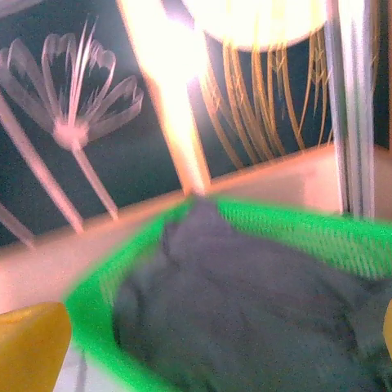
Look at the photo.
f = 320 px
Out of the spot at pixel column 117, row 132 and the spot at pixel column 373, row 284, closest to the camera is the spot at pixel column 373, row 284.
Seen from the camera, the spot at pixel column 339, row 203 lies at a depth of 55 cm.
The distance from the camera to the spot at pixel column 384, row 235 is 33 cm.
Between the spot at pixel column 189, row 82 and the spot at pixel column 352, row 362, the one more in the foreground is the spot at pixel column 352, row 362.
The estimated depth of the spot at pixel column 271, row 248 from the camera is 40 cm.
